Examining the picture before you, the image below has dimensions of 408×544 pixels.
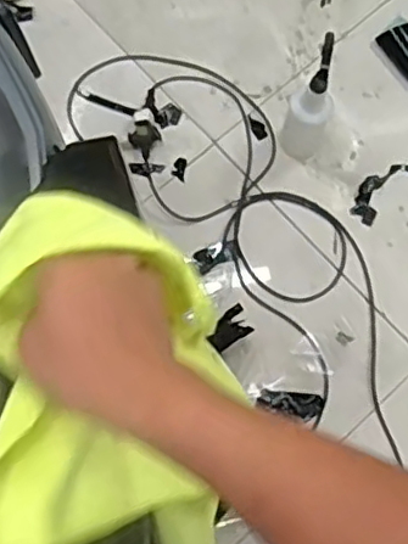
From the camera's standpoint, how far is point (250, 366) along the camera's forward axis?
1.43 meters

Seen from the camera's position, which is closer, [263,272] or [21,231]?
[21,231]

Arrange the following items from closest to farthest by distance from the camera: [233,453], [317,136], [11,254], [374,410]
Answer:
[233,453], [11,254], [374,410], [317,136]

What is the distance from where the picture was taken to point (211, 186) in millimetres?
1492

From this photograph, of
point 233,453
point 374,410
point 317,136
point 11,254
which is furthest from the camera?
point 317,136

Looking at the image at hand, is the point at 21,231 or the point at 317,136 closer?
the point at 21,231

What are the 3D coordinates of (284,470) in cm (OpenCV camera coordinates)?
(3.9, 9.6, 36.1)

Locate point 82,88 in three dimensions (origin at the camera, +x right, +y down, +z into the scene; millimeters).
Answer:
(-254, -384, 1538)

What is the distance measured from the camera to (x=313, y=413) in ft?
4.58

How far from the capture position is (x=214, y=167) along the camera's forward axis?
4.931ft

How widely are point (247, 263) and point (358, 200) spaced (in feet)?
0.86

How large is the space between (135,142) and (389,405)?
708mm

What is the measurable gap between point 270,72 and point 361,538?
134.2 centimetres

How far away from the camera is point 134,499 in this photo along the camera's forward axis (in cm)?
48.9

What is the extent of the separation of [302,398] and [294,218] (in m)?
0.35

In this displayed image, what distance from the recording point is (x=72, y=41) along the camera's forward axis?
61.93 inches

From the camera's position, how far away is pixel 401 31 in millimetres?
1575

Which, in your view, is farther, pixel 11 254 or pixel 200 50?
pixel 200 50

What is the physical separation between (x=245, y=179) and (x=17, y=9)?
0.63 m

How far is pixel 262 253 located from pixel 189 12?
0.58 m

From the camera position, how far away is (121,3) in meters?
1.61

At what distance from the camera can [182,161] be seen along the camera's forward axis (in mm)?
1501

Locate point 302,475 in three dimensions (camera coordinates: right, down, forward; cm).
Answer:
(4.7, 9.7, 35.8)
